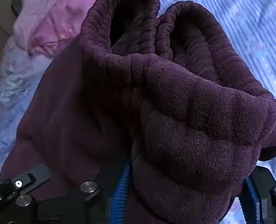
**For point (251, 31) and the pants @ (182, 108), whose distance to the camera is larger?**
point (251, 31)

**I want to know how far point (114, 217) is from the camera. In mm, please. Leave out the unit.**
77

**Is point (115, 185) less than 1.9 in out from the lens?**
No.

